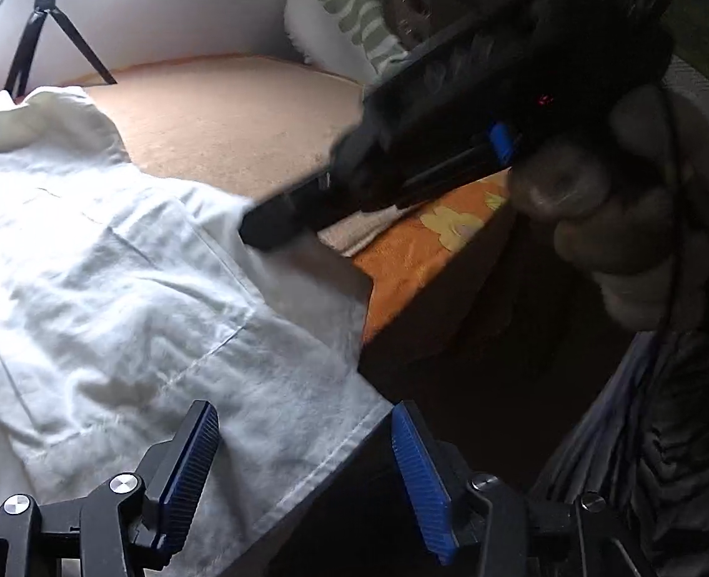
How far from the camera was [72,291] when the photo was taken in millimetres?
131

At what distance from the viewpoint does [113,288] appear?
0.459ft

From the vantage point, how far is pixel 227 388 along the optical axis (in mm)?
128

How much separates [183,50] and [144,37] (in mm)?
89

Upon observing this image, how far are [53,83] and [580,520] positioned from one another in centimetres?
72.4

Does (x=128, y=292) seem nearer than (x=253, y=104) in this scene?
Yes

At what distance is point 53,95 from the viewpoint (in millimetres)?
193

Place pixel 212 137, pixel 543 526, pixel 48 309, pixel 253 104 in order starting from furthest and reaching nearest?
pixel 253 104 > pixel 212 137 > pixel 48 309 > pixel 543 526

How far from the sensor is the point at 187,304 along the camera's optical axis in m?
0.142

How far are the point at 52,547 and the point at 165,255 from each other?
137 millimetres

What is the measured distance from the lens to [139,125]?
0.298m

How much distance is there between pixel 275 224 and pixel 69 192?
15.3cm

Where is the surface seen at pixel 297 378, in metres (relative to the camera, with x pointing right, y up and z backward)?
(-0.021, -0.034, -0.141)

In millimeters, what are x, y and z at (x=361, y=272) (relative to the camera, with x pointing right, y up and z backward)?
(4, 8, -185)

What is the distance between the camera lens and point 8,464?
74 millimetres

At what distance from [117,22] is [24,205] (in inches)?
19.93

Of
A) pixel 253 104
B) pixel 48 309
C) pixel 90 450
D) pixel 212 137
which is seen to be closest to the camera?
pixel 90 450

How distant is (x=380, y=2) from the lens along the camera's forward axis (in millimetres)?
570

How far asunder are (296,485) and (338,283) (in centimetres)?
9.0

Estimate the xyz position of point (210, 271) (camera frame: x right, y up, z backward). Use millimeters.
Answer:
(-63, 8, -161)

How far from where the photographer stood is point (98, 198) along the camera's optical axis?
0.185 meters

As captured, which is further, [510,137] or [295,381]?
[295,381]

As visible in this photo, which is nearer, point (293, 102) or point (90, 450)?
point (90, 450)
